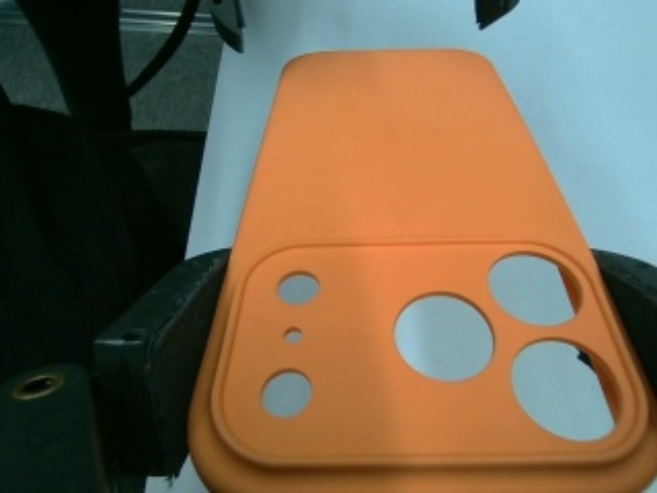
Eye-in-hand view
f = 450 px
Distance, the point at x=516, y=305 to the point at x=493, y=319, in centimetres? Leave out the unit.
16.6
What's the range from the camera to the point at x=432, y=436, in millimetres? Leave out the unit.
60
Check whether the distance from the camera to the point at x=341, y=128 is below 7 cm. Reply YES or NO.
NO
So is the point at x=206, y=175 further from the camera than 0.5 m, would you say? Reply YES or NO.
NO
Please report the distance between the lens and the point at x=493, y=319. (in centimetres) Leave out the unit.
7.2
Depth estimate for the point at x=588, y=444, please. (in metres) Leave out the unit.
0.058
